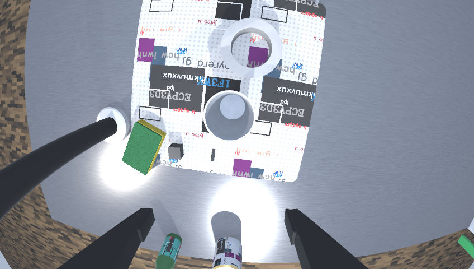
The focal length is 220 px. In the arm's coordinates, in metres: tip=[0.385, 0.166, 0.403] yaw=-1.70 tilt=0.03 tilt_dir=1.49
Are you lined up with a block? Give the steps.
Block: at (175, 151)
Going straight down, the gripper lands at: (237, 106)
Offset right in the image ≈ -0.133 m
Offset up in the image ≈ -0.091 m
Image right, in the arm's axes = (cos(yaw), sin(yaw)) = (cos(-1.70), sin(-1.70)) = (-0.129, -0.992)
Image up, in the arm's axes = (-sin(yaw), cos(yaw)) = (0.992, -0.129)
Move = offset right × image right + offset up × image up = -0.133 × (-0.129, -0.992) + (-0.091) × (0.992, -0.129) = (-0.073, 0.144) m
Goal = tip + move = (0.385, 0.166) + (-0.073, 0.144) = (0.312, 0.310) m
Distance to move = √((-0.073)² + 0.144²) = 0.161 m
Lined up (within 0.02 m)? 0.161 ≥ 0.02, so no
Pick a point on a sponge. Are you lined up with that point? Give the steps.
Sponge: at (143, 146)
Going straight down, the gripper lands at: (237, 106)
Offset right in the image ≈ -0.208 m
Offset up in the image ≈ -0.078 m
Image right, in the arm's axes = (cos(yaw), sin(yaw)) = (cos(-1.70), sin(-1.70)) = (-0.129, -0.992)
Image up, in the arm's axes = (-sin(yaw), cos(yaw)) = (0.992, -0.129)
Move = offset right × image right + offset up × image up = -0.208 × (-0.129, -0.992) + (-0.078) × (0.992, -0.129) = (-0.051, 0.216) m
Goal = tip + move = (0.385, 0.166) + (-0.051, 0.216) = (0.334, 0.382) m
Distance to move = √((-0.051)² + 0.216²) = 0.222 m
Lined up (within 0.02 m)? 0.222 ≥ 0.02, so no
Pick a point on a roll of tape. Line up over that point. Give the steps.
Roll of tape: at (259, 30)
Going straight down, the gripper lands at: (237, 106)
Offset right in the image ≈ 0.045 m
Offset up in the image ≈ 0.150 m
Image right, in the arm's axes = (cos(yaw), sin(yaw)) = (cos(-1.70), sin(-1.70)) = (-0.129, -0.992)
Image up, in the arm's axes = (-sin(yaw), cos(yaw)) = (0.992, -0.129)
Move = offset right × image right + offset up × image up = 0.045 × (-0.129, -0.992) + 0.150 × (0.992, -0.129) = (0.143, -0.064) m
Goal = tip + move = (0.385, 0.166) + (0.143, -0.064) = (0.528, 0.102) m
Distance to move = √(0.143² + (-0.064)²) = 0.157 m
Lined up already (within 0.02 m)? 0.157 ≥ 0.02, so no
